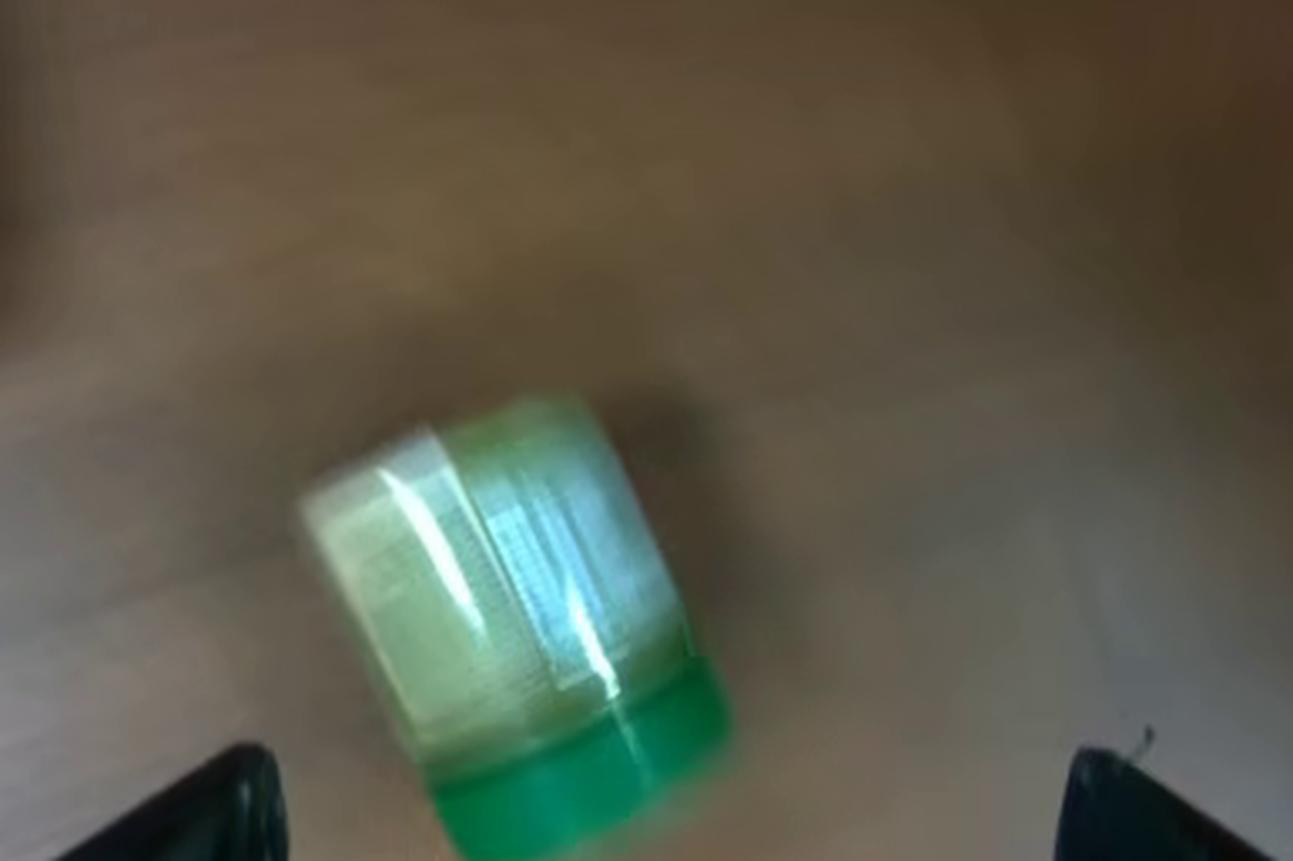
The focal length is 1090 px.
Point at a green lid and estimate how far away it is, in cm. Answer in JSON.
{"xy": [554, 799], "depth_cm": 20.9}
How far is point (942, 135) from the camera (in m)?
0.311
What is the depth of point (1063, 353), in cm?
30.7
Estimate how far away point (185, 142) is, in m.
0.276
